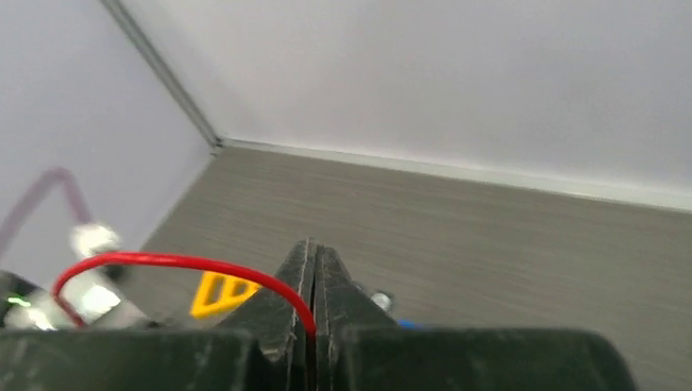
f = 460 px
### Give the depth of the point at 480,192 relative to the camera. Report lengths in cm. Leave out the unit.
76.6

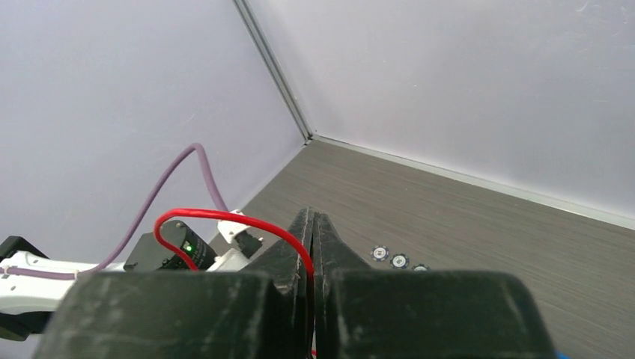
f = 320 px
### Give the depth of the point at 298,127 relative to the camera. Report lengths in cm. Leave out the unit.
116.5

